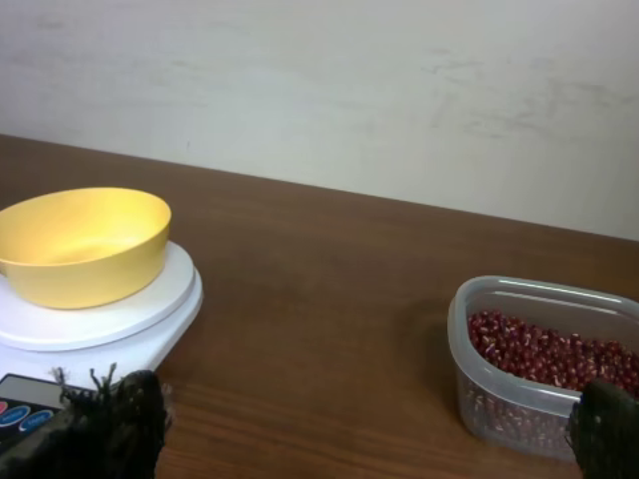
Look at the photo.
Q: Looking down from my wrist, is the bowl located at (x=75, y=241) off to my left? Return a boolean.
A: true
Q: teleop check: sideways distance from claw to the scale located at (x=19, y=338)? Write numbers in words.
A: left twenty-three centimetres
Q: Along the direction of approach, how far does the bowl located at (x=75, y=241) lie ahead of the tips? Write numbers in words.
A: twenty-five centimetres
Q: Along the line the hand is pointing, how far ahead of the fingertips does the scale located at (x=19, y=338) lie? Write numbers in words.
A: fifteen centimetres
